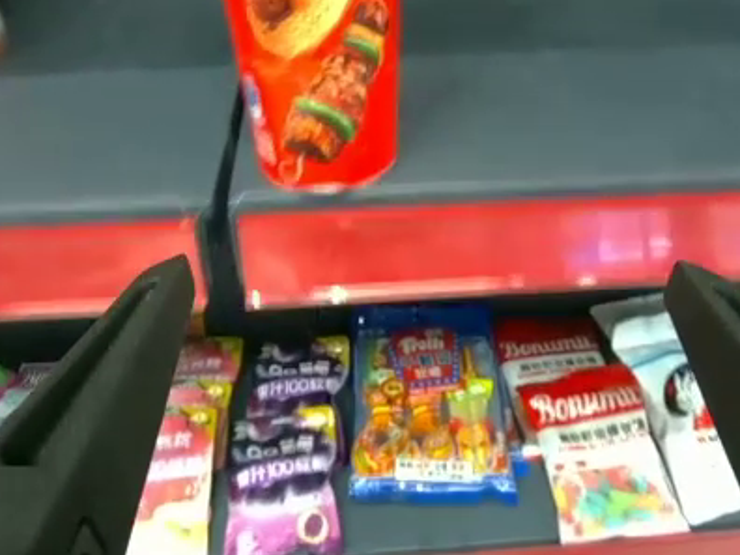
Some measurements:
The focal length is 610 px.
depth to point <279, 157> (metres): 0.26
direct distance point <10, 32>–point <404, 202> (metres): 0.30
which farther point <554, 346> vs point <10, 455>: point <554, 346>
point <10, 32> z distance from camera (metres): 0.40
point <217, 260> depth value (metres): 0.27
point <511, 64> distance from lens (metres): 0.35
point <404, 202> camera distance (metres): 0.26
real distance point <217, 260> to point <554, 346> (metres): 0.50
